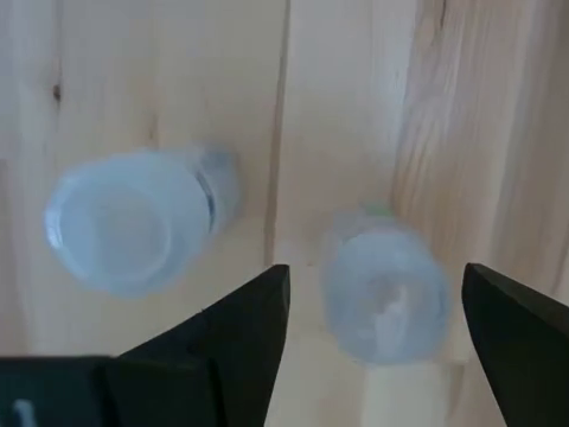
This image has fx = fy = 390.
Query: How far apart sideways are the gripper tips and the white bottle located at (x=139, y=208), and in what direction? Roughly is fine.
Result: For the white bottle located at (x=139, y=208): 5 centimetres left.
